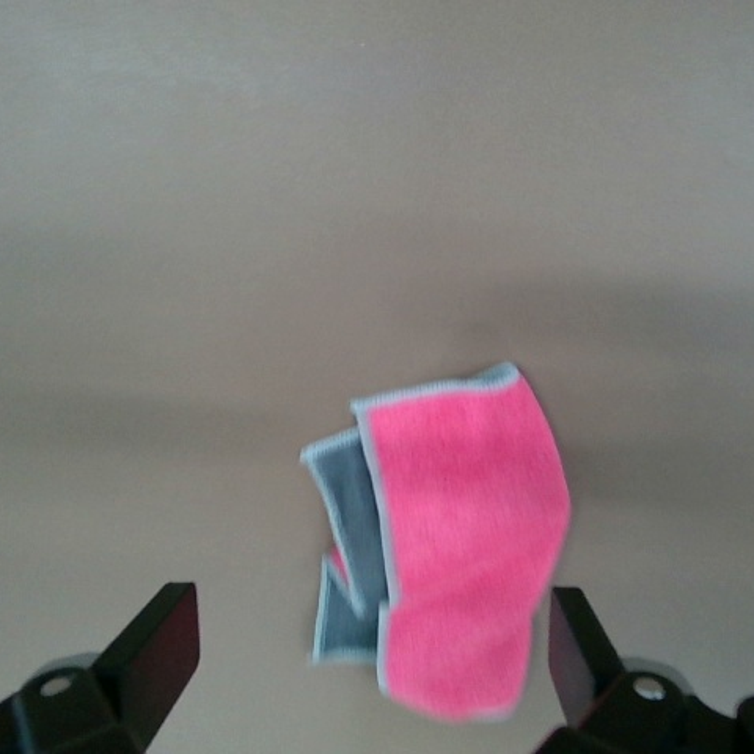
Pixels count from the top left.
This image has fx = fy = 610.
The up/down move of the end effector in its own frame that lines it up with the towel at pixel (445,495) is 2.6 cm down.
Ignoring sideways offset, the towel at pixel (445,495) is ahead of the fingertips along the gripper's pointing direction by 17.6 cm.
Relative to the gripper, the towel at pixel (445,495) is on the right.
